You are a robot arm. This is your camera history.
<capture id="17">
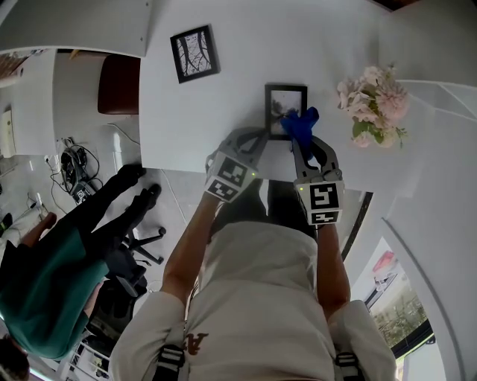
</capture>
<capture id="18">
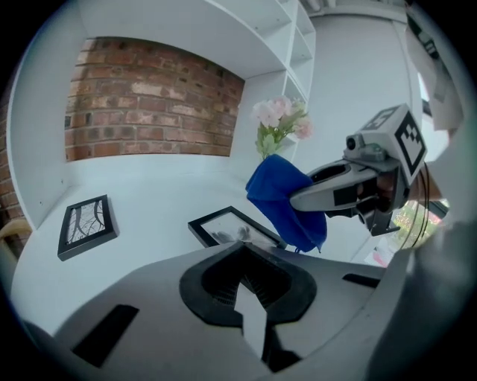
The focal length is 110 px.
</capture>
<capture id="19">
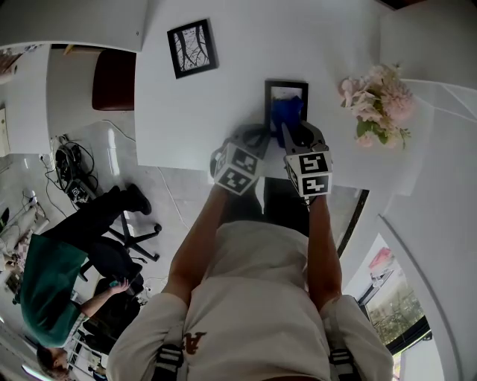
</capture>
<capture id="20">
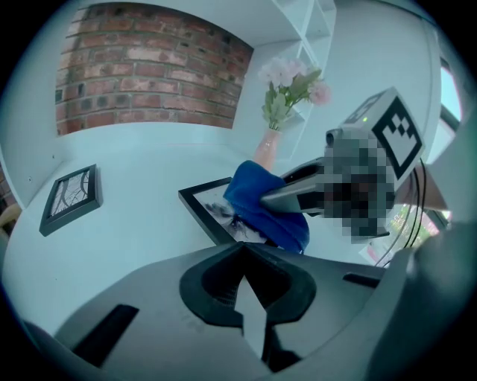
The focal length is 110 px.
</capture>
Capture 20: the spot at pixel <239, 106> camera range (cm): 43.8
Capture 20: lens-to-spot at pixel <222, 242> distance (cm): 11.7
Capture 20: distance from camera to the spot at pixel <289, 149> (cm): 57.7
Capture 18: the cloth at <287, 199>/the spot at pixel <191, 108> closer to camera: cloth at <287, 199>
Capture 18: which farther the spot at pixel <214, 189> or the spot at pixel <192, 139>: spot at pixel <192, 139>
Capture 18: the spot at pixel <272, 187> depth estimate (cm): 12.9
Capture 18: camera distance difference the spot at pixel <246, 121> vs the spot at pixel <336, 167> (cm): 34.0
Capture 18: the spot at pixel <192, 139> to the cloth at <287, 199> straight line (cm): 51.8
